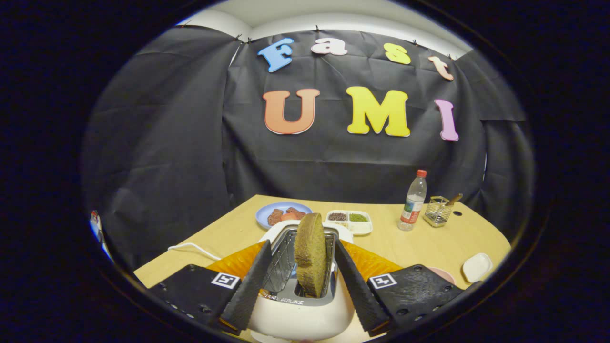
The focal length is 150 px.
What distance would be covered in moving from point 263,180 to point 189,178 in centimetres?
42.3

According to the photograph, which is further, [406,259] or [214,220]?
[214,220]

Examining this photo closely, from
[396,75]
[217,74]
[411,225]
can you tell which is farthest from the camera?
[396,75]

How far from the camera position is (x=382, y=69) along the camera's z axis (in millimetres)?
629

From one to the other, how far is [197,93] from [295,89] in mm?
552

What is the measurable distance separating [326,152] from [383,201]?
0.457 m

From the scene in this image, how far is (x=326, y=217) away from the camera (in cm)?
53.8

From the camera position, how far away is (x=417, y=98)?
63.5 cm

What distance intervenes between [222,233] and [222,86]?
874 mm

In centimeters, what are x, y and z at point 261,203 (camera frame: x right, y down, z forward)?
(-22.0, 15.7, 66.9)

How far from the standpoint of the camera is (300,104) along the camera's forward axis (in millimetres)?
760

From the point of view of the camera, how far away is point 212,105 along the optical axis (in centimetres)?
62.5

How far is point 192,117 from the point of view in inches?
20.66

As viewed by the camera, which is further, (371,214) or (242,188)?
(242,188)

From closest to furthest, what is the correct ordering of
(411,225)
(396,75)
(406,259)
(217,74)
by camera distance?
1. (406,259)
2. (411,225)
3. (217,74)
4. (396,75)

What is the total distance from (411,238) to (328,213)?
33.4 centimetres

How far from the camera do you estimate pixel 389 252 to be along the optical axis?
0.319m

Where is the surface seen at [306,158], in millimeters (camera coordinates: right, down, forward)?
(-15, -93, 805)

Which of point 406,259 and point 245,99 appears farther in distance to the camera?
point 245,99

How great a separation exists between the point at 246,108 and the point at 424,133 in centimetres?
104.4

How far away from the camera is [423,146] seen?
691 mm

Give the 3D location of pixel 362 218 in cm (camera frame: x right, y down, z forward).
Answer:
(19.8, 19.1, 52.3)

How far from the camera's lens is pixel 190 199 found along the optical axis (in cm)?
56.8
